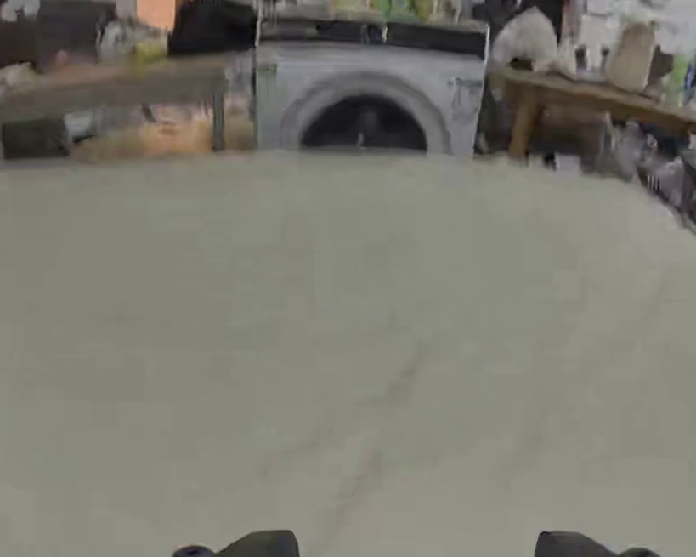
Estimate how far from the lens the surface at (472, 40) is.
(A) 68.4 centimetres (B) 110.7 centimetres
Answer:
B
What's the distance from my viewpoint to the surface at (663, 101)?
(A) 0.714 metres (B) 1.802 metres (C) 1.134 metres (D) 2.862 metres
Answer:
C
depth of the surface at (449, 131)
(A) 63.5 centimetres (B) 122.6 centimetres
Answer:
B
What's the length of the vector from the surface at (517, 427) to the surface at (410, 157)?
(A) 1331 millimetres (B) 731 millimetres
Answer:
B
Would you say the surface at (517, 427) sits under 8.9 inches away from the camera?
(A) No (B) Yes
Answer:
A
